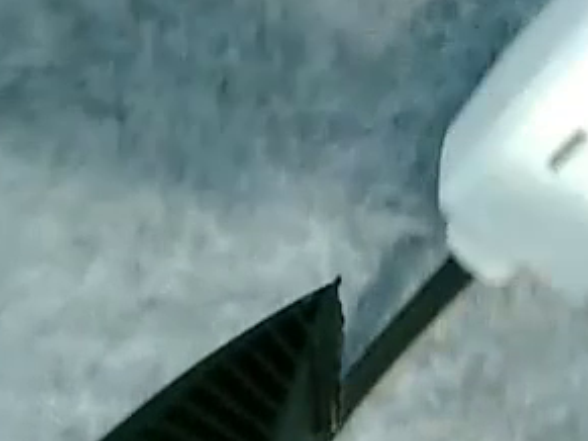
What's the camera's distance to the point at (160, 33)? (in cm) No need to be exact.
18 centimeters or so.
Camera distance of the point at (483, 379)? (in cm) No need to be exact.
Close to 20 centimeters.
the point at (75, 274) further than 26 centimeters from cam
No
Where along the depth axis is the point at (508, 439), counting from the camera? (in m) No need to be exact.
Looks like 0.20 meters.
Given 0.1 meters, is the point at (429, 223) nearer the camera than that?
No
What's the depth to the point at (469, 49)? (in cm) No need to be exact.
About 17 centimeters.
